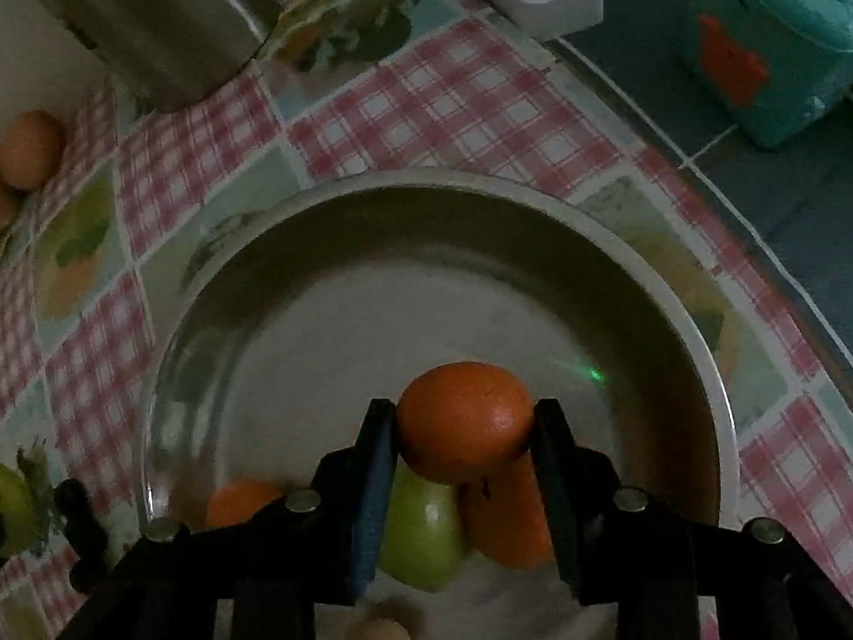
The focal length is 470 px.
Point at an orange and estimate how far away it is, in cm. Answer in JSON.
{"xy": [463, 417], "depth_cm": 10.8}
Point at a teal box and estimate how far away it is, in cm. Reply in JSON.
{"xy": [790, 20], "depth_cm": 11.4}
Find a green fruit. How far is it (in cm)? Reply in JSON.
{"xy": [425, 541], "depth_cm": 13.2}
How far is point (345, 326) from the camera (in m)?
0.19
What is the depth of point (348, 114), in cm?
22.8
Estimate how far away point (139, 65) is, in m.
0.22
